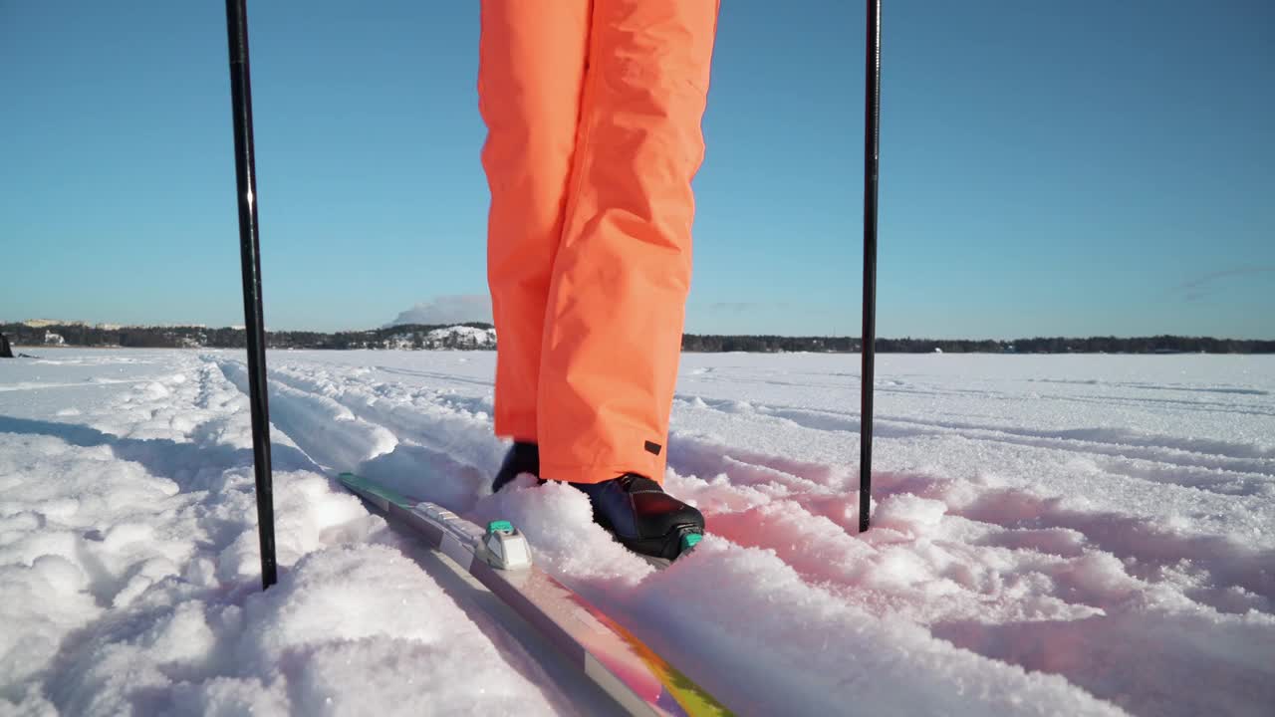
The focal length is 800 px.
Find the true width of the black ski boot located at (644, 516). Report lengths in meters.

0.094 meters

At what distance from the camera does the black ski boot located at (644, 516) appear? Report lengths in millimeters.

1052 millimeters

